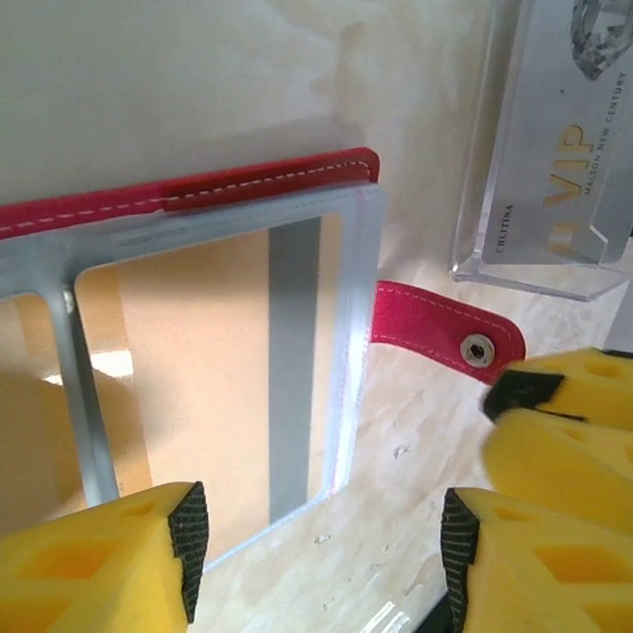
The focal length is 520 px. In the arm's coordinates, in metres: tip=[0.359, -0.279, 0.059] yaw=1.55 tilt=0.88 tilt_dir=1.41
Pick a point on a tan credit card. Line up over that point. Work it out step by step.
Tan credit card: at (191, 369)
Going straight down, the gripper lands at: (213, 431)
Error right in the picture ≈ -0.002 m
Error up in the picture ≈ 0.017 m
Picture right, in the arm's axes = (cos(yaw), sin(yaw)) = (cos(1.55), sin(1.55)) = (0.021, 1.000)
Picture up, in the arm's axes = (-sin(yaw), cos(yaw)) = (-1.000, 0.021)
Move = error right × picture right + error up × picture up = -0.002 × (0.021, 1.000) + 0.017 × (-1.000, 0.021) = (-0.017, -0.002) m
Target = tip + move = (0.359, -0.279) + (-0.017, -0.002) = (0.342, -0.281) m
Length of the move = √((-0.017)² + (-0.002)²) = 0.017 m
Lined up before the move (within 0.02 m)? 0.017 < 0.02, so yes
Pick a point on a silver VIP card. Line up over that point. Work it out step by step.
Silver VIP card: at (580, 158)
Going straight down, the gripper lands at: (213, 431)
Error right in the picture ≈ 0.142 m
Error up in the picture ≈ 0.033 m
Picture right, in the arm's axes = (cos(yaw), sin(yaw)) = (cos(1.55), sin(1.55)) = (0.021, 1.000)
Picture up, in the arm's axes = (-sin(yaw), cos(yaw)) = (-1.000, 0.021)
Move = error right × picture right + error up × picture up = 0.142 × (0.021, 1.000) + 0.033 × (-1.000, 0.021) = (-0.030, 0.143) m
Target = tip + move = (0.359, -0.279) + (-0.030, 0.143) = (0.329, -0.136) m
Length of the move = √((-0.030)² + 0.143²) = 0.146 m
Lined up before the move (within 0.02 m)? 0.146 ≥ 0.02, so no
